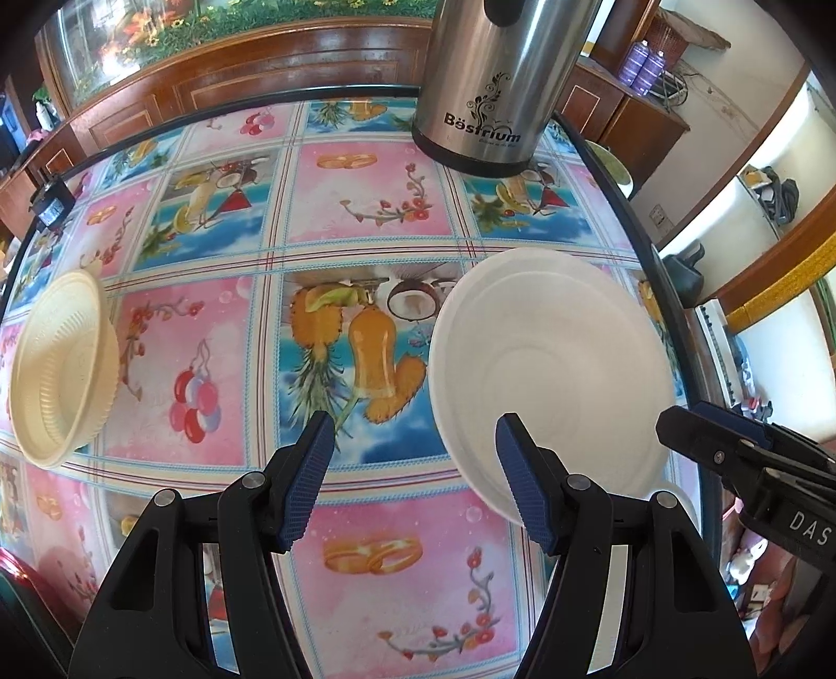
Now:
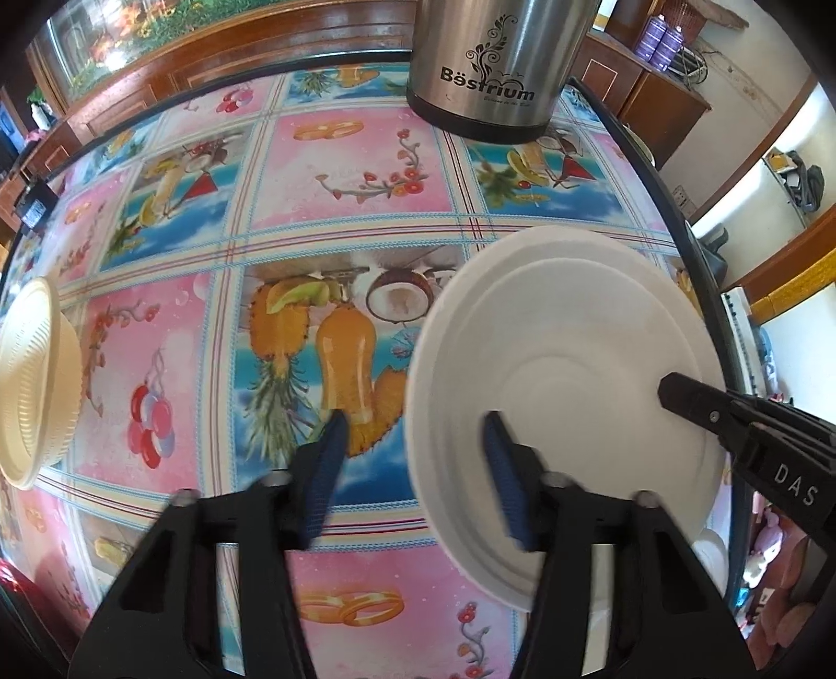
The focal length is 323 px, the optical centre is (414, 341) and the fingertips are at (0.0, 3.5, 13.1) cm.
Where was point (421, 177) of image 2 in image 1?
[426, 206]
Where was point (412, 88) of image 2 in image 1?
[417, 125]
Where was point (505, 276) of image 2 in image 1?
[493, 284]
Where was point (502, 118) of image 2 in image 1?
[493, 156]
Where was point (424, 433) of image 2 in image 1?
[440, 405]
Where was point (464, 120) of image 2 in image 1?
[461, 157]
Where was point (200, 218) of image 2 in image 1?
[237, 230]
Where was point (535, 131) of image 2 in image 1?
[519, 166]
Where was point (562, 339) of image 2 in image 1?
[538, 334]
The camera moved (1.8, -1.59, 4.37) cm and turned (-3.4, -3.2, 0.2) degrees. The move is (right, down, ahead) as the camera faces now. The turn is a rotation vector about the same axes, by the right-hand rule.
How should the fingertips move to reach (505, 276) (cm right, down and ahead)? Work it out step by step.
Same point in image 1: (493, 284)
Lens distortion: too large to triangulate
Depth ≈ 11.5 cm
Right of the camera ≈ 3.4 cm
Down from the camera ≈ -2.4 cm
Offset = (right, down, depth) − fingertips = (3.4, -2.4, 11.5) − (0.0, 3.5, 13.1) = (3.4, -5.9, -1.6) cm
Would the fingertips close on that exact spot? no
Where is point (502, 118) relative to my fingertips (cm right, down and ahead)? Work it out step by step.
Same point in image 1: (493, 156)
Lens distortion: too large to triangulate
Depth ≈ 18.1 cm
Right of the camera ≈ 6.2 cm
Down from the camera ≈ -15.7 cm
Offset = (right, down, depth) − fingertips = (6.2, -15.7, 18.1) − (0.0, 3.5, 13.1) = (6.2, -19.2, 5.0) cm
Would the fingertips close on that exact spot? no
